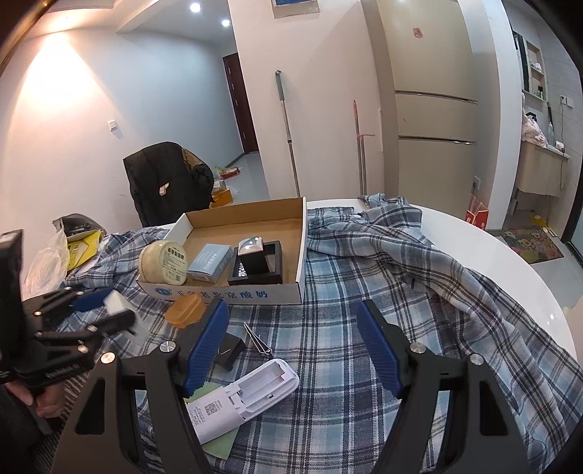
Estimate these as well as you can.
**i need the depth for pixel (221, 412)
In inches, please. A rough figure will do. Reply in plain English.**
Pixel (221, 412) has a depth from the camera of 5 inches.

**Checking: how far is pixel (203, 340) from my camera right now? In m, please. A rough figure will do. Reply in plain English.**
In camera coordinates, pixel (203, 340) has a depth of 0.08 metres.

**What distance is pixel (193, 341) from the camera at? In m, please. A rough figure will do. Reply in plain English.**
The z-distance from the camera to pixel (193, 341) is 0.08 metres.

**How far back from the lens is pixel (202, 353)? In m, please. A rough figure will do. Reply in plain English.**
Pixel (202, 353) appears at a camera distance of 0.08 metres.

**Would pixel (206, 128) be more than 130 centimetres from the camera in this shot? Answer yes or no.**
Yes

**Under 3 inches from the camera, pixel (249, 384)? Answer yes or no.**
No

